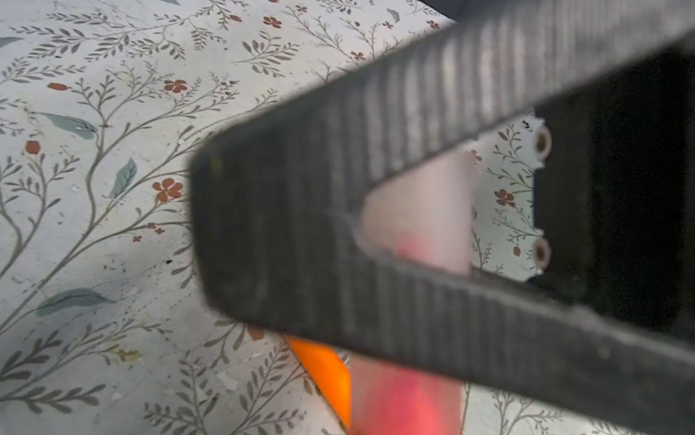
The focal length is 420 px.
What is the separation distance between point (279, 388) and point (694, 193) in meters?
0.179

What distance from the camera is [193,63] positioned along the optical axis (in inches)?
12.90

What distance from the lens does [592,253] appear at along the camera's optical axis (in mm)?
66

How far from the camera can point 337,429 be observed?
0.188 metres

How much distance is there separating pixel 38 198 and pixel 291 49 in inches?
8.71

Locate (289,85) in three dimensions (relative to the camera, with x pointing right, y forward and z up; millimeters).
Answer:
(-43, 343, 95)

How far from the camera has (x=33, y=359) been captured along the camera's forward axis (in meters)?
0.180

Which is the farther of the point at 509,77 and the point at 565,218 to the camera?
the point at 565,218

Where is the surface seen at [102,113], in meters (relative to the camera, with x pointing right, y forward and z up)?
(-0.144, 0.273, 0.057)

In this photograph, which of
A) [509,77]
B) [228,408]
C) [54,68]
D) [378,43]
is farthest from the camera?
[378,43]

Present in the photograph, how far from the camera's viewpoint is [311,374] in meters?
0.195

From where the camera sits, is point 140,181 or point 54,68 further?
point 54,68

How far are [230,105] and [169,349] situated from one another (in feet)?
0.561

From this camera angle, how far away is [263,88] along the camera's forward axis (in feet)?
1.090

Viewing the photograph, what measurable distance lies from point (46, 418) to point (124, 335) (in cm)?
3.7

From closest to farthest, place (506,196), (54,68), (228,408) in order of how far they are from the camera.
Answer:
(228,408) < (54,68) < (506,196)

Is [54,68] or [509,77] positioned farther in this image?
[54,68]

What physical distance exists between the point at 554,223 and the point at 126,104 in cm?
27.7

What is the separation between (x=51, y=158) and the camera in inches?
9.58

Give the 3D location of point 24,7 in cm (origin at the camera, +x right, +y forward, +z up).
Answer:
(-21.2, 31.6, 12.9)

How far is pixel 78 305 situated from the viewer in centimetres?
19.8

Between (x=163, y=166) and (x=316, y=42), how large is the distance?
195 mm

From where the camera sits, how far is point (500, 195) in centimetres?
32.7
